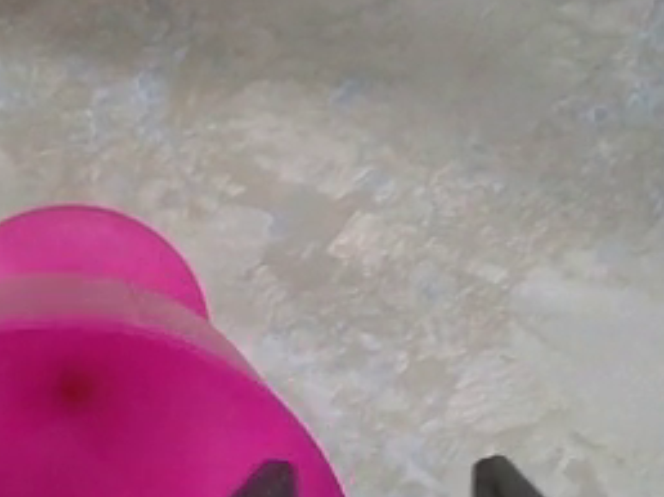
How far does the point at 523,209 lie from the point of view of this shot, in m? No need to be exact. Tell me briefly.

The estimated depth of the point at 523,209 from the camera is 0.31m.

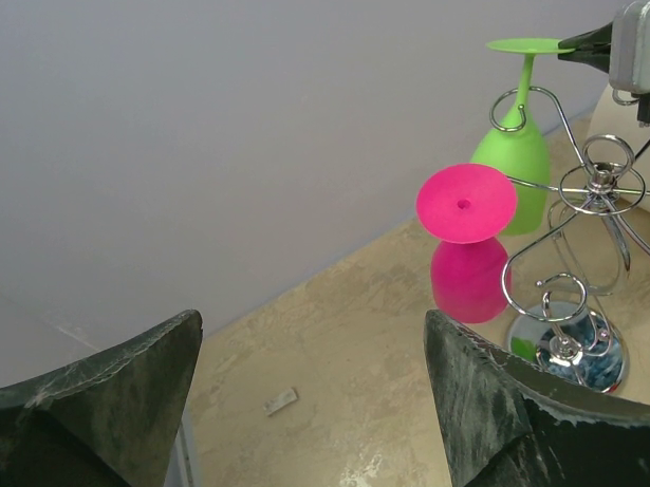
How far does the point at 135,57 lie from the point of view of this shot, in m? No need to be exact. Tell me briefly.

The estimated depth of the point at 135,57 from the camera is 0.46m.

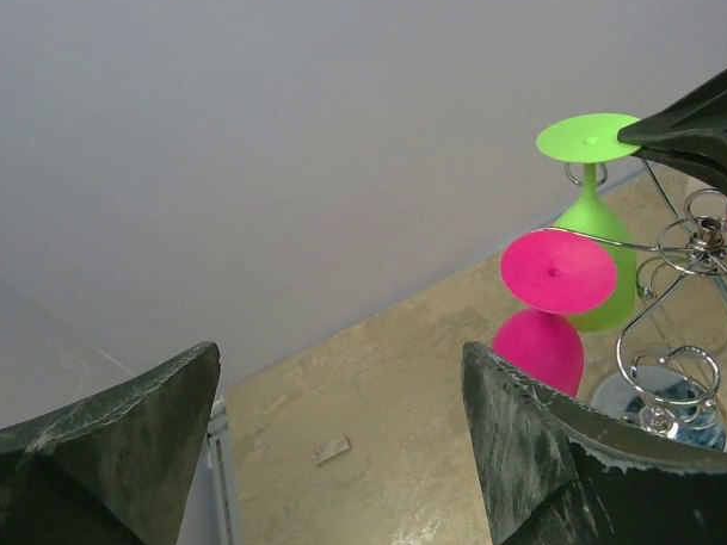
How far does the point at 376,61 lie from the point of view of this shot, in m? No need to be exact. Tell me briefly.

The estimated depth of the point at 376,61 from the camera is 0.54m.

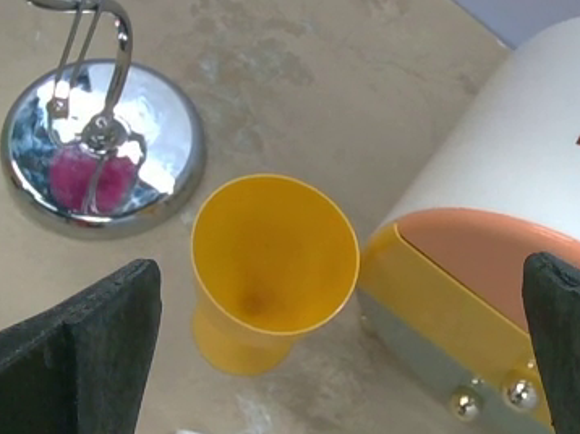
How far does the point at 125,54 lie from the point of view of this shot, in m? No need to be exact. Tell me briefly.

The estimated depth of the point at 125,54 from the camera is 0.43m.

